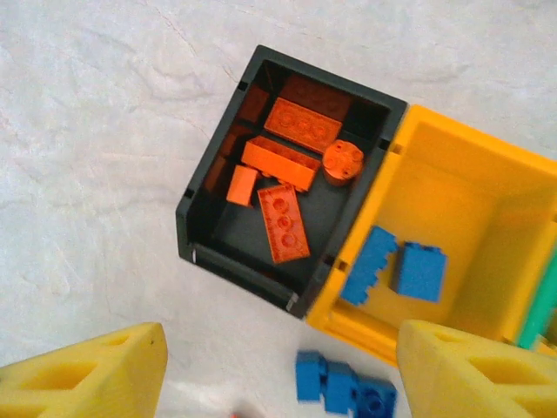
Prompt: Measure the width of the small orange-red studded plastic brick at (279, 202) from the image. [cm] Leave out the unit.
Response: 3.2

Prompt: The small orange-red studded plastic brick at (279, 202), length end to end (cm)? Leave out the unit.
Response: 6.5

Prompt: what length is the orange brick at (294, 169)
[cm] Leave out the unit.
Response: 6.3

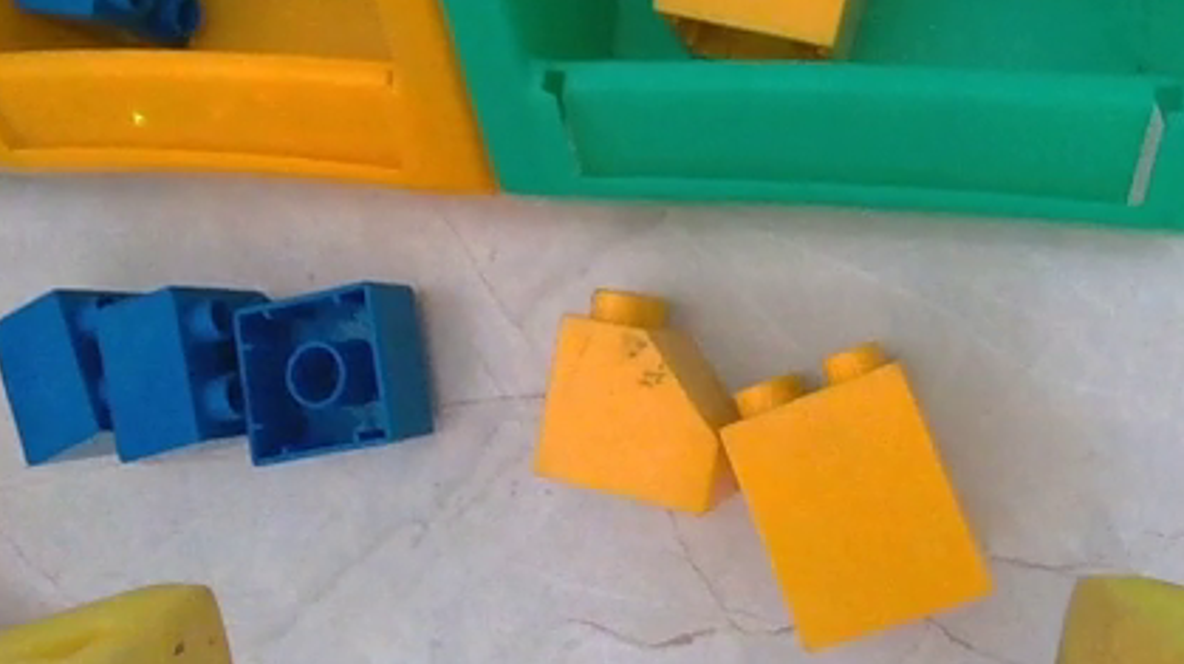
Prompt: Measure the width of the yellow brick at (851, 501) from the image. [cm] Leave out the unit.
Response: 3.0

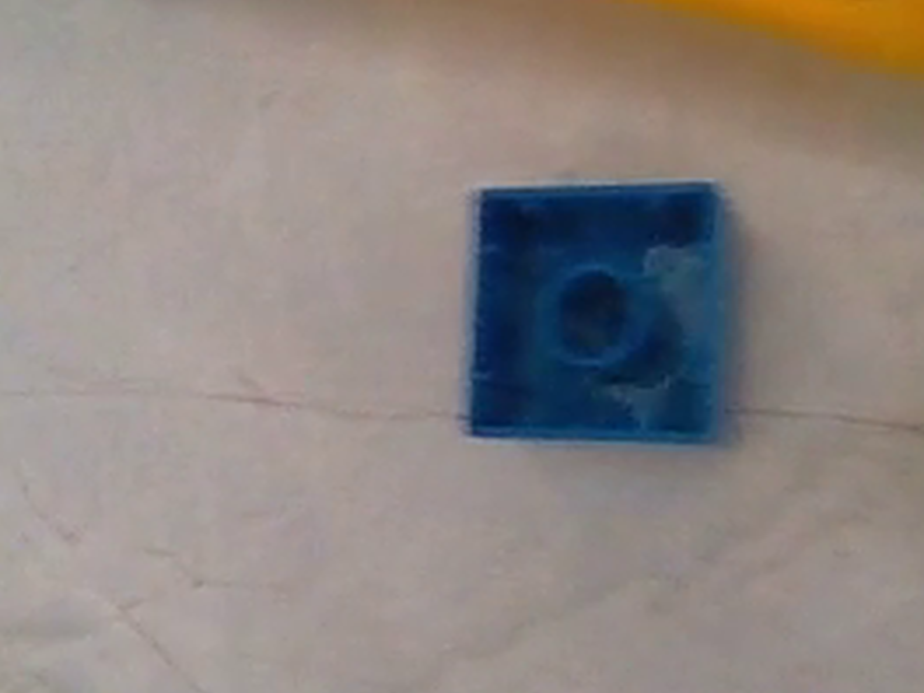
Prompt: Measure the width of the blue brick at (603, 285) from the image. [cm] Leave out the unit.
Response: 3.2

